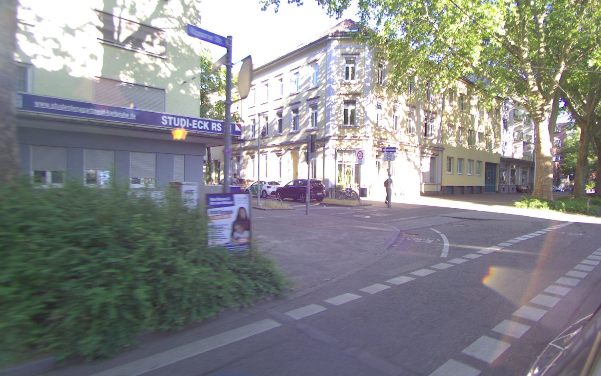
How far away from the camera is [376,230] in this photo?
33.4 feet

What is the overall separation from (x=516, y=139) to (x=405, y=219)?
46.8 metres

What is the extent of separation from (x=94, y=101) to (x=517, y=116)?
54.3 metres

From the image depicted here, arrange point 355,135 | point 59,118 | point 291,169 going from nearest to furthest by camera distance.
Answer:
point 59,118 → point 355,135 → point 291,169

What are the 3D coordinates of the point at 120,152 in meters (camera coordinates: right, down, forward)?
(-8.03, -1.55, 14.45)

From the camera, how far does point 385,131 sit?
27.3m

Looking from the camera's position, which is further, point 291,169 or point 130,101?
point 291,169

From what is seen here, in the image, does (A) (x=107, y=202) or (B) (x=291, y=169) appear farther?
(B) (x=291, y=169)

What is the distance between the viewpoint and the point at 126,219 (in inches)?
159

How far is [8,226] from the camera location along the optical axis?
321 cm

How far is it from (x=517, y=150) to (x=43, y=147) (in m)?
57.4

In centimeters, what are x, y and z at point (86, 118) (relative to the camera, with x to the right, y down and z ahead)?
(-822, -257, 1241)

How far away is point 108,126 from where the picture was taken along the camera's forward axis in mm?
12784

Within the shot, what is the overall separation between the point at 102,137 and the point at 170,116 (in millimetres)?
2956

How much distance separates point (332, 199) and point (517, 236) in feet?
41.5

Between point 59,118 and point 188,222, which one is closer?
point 188,222

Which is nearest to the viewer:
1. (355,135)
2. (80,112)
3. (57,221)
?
(57,221)

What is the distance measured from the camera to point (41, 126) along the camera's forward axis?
12422mm

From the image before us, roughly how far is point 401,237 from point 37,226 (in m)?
8.58

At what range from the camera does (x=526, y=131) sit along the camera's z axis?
4935 cm

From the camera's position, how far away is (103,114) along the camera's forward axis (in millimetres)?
12752

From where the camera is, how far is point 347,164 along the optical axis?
31.8 m

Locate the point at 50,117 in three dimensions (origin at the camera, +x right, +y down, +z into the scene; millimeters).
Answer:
(-9959, -2693, 12843)
